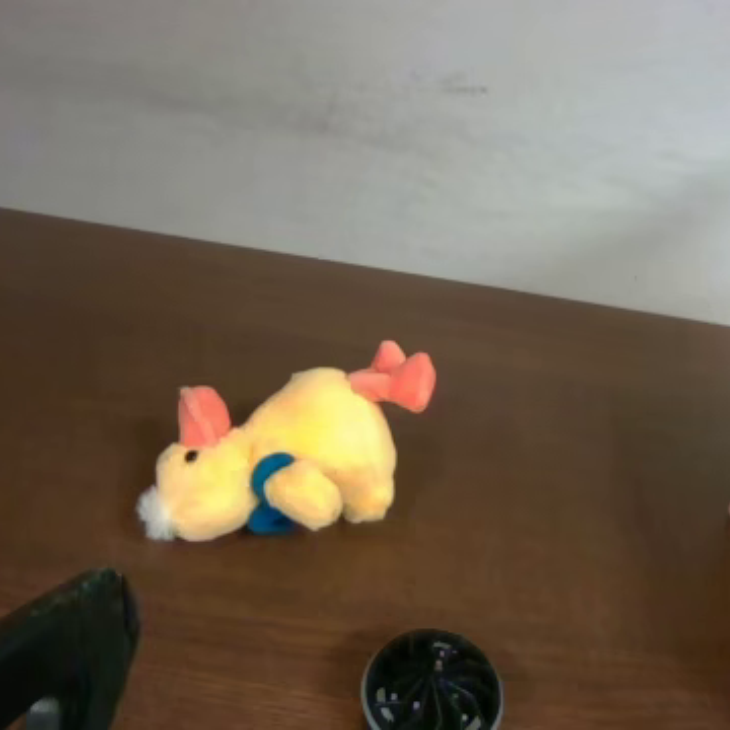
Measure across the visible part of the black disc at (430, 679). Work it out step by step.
Actual size ~ 4.9 cm
Opposite edges: (363, 679), (497, 679)
Apparent size = 497 - 363 = 134 px
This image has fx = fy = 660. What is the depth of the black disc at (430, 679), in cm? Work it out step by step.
Distance = focal length * actual size / apparent size = 660 * 4.9 / 134 = 24.1 cm
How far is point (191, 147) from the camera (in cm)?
58.7
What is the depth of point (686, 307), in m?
0.627
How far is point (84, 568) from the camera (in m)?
0.287
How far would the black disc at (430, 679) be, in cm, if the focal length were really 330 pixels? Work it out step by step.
Distance = focal length * actual size / apparent size = 330 * 4.9 / 134 = 12.1 cm
